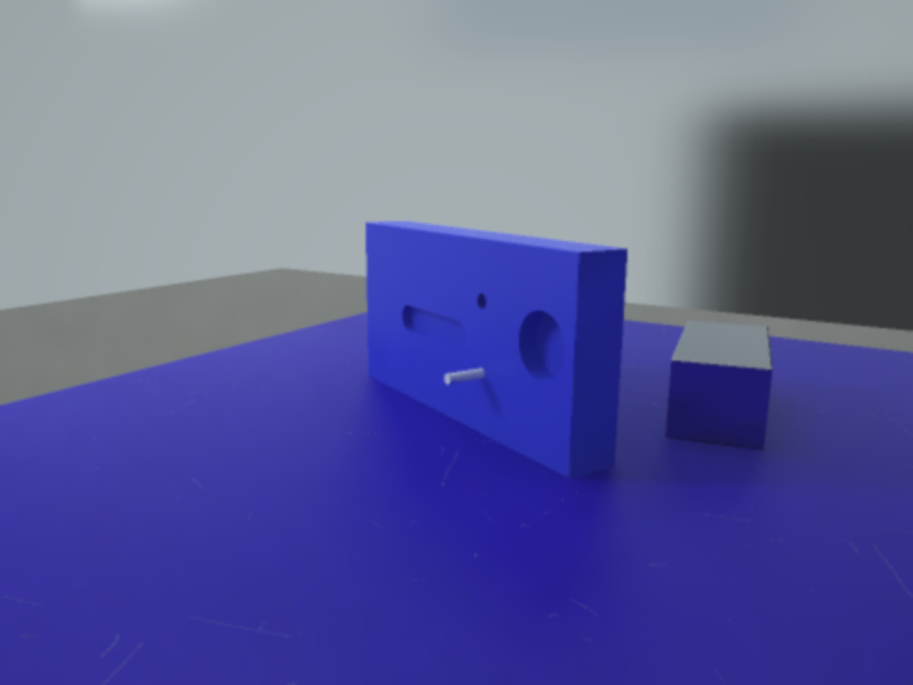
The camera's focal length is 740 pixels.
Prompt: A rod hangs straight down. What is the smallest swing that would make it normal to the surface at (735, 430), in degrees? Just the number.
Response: 90

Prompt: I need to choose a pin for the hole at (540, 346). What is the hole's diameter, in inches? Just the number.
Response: 1.2

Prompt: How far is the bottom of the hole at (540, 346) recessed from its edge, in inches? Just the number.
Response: 0.4

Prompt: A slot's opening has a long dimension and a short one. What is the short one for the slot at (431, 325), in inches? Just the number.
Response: 0.6

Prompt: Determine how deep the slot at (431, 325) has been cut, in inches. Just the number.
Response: 0.2

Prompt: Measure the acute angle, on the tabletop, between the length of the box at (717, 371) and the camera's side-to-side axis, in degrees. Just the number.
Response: 69

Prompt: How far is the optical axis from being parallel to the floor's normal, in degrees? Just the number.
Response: 77

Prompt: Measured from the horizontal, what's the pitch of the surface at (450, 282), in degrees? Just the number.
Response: 90

